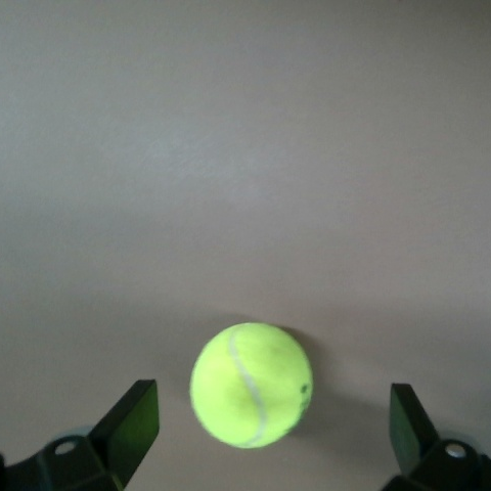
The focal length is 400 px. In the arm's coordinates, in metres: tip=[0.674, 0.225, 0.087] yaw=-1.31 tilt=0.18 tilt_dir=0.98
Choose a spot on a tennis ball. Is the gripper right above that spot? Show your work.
Tennis ball: at (252, 373)
Going straight down, the gripper lands at: (290, 365)
Gap right in the picture ≈ -0.018 m
Gap up in the picture ≈ -0.001 m
Picture right, in the arm's axes = (cos(yaw), sin(yaw)) = (cos(-1.31), sin(-1.31)) = (0.258, -0.966)
Picture up, in the arm's axes = (-sin(yaw), cos(yaw)) = (0.966, 0.258)
Move = gap right · picture right + gap up · picture up = -0.018 · (0.258, -0.966) + (-0.001) · (0.966, 0.258) = (-0.006, 0.017) m
New position = tip + move = (0.674, 0.225) + (-0.006, 0.017) = (0.668, 0.242) m
Distance to move = √((-0.006)² + 0.017²) = 0.018 m
Lined up (within 0.02 m)? 0.018 < 0.02, so yes
